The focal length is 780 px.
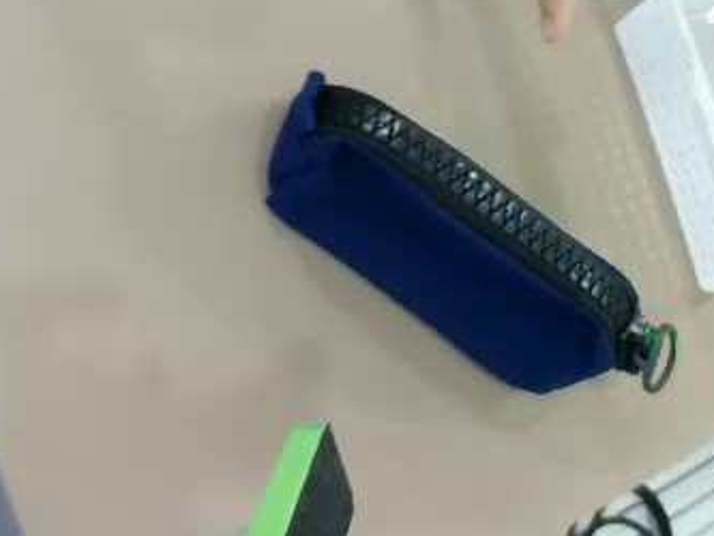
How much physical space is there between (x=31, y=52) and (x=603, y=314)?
1.062 ft

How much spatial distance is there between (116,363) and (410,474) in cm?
17.0

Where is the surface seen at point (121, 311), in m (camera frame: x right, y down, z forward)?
(-0.121, 0.023, 0.387)

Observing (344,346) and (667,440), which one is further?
(667,440)

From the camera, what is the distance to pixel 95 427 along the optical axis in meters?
0.379

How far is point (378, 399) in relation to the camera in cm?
42.2

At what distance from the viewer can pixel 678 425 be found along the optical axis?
18.81 inches

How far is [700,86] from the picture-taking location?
1.356 feet

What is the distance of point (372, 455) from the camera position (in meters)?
0.419

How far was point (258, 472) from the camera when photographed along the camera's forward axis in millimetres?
401

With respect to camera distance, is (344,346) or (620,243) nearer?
(344,346)

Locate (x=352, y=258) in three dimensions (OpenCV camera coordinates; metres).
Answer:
(-0.002, -0.005, 0.408)

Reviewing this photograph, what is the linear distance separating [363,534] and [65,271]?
0.211 m

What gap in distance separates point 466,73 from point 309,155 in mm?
143

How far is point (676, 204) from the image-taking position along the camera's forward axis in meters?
0.487

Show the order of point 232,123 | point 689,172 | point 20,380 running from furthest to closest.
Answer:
point 689,172
point 232,123
point 20,380

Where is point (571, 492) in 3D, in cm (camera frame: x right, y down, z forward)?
(12.8, 13.9, 45.2)

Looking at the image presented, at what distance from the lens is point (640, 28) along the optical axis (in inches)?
18.03

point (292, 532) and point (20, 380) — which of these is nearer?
point (292, 532)

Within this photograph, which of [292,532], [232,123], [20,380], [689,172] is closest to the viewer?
[292,532]

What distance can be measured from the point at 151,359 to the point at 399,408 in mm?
137

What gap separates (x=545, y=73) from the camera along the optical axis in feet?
1.532

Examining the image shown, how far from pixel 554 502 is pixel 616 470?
0.159ft
